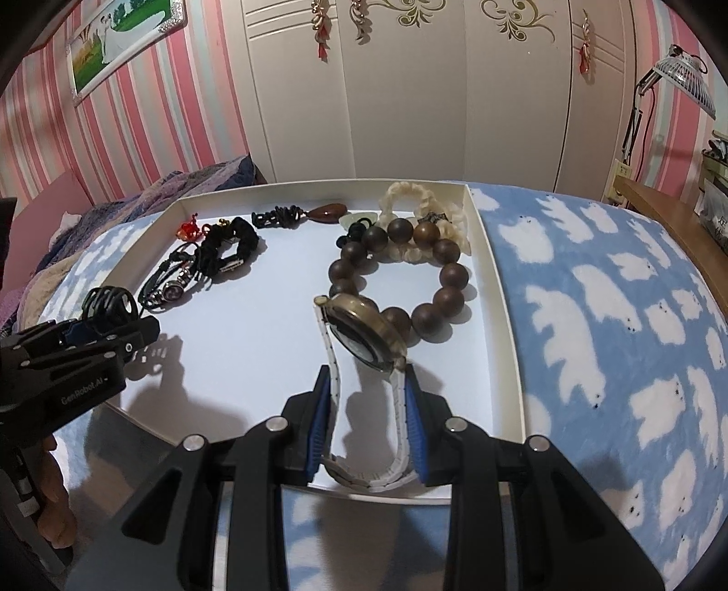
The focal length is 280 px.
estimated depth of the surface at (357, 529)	9.5cm.
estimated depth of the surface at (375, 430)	12.8cm.
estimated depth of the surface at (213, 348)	16.7cm.
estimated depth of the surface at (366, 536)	9.3cm.
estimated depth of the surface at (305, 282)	20.1cm.
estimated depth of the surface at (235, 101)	118.6cm.
